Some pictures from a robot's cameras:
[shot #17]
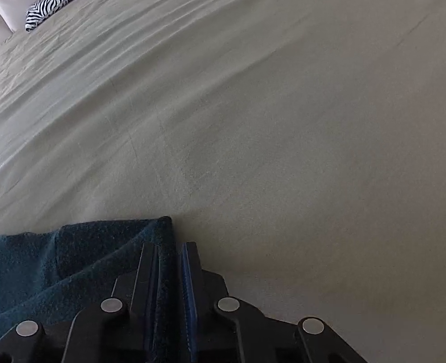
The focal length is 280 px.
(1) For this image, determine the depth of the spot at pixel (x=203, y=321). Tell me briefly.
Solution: 7.0cm.
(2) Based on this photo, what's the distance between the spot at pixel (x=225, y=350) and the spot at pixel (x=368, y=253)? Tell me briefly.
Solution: It's about 7.2cm.
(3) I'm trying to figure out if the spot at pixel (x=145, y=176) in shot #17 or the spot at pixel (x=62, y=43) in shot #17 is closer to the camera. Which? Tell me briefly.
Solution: The spot at pixel (x=145, y=176) in shot #17, I think.
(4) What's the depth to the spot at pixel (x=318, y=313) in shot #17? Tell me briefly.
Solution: Approximately 9.5cm.
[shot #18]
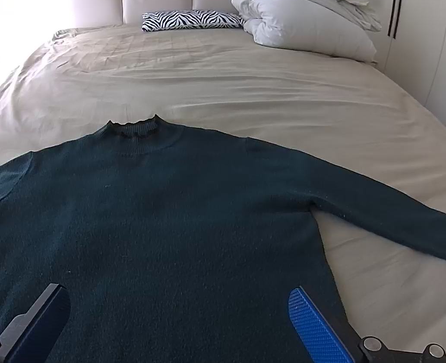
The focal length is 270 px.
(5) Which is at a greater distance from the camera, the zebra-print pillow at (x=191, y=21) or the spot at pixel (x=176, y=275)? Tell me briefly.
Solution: Probably the zebra-print pillow at (x=191, y=21).
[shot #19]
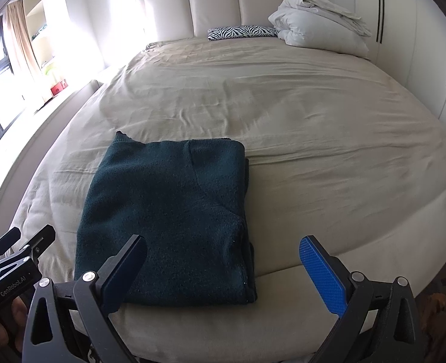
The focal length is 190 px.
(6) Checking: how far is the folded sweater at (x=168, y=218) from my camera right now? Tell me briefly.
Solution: The camera is 21.7cm from the folded sweater at (x=168, y=218).
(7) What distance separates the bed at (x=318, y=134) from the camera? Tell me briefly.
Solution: The bed at (x=318, y=134) sits about 34.4cm away.
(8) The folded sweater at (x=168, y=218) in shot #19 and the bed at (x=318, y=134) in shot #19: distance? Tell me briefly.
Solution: Just about 32.8cm.
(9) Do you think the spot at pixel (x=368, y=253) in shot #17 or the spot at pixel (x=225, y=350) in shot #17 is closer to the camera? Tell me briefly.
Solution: The spot at pixel (x=225, y=350) in shot #17 is in front.
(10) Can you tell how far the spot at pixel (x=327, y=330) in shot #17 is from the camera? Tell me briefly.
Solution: Estimated at 6.5cm.
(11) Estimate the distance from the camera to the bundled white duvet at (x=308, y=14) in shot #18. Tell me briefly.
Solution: I'd estimate 95.7cm.
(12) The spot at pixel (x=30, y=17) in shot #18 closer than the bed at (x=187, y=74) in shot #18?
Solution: Nope.
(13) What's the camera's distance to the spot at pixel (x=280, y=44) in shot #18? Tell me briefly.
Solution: Estimated at 105.0cm.
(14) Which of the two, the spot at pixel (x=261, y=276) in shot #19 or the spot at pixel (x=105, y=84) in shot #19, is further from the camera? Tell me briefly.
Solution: The spot at pixel (x=105, y=84) in shot #19 is further away.
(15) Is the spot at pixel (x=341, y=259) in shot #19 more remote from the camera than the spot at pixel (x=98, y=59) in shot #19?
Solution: Nope.
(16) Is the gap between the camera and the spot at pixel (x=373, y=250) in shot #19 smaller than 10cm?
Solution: Nope.
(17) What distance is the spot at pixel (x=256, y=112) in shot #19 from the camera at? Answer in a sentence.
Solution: The camera is 39.6cm from the spot at pixel (x=256, y=112) in shot #19.
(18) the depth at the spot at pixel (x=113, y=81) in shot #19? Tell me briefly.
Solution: Its depth is about 75.1cm.
